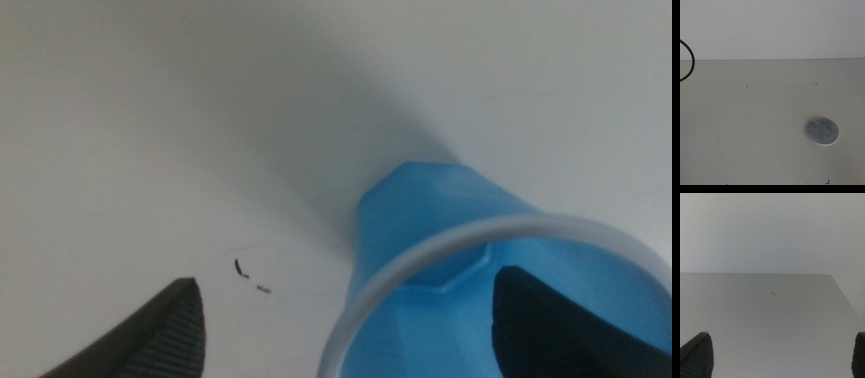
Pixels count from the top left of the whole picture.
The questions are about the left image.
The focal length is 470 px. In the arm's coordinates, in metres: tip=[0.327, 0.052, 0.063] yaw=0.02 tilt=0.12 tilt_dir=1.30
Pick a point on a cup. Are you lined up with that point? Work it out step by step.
Cup: pixel (421, 227)
Going straight down, the gripper lands at: (345, 237)
Offset right in the image ≈ 0.025 m
Offset up in the image ≈ 0.004 m
Image right, in the arm's axes = (cos(yaw), sin(yaw)) = (cos(0.02), sin(0.02)) = (1.000, 0.020)
Image up, in the arm's axes = (-sin(yaw), cos(yaw)) = (-0.020, 1.000)
Move = offset right × image right + offset up × image up = 0.025 × (1.000, 0.020) + 0.004 × (-0.020, 1.000) = (0.025, 0.005) m
New position = tip + move = (0.327, 0.052) + (0.025, 0.005) = (0.352, 0.057) m
Distance to move = √(0.025² + 0.005²) = 0.025 m
Lined up (within 0.02 m)? 0.025 ≥ 0.02, so no
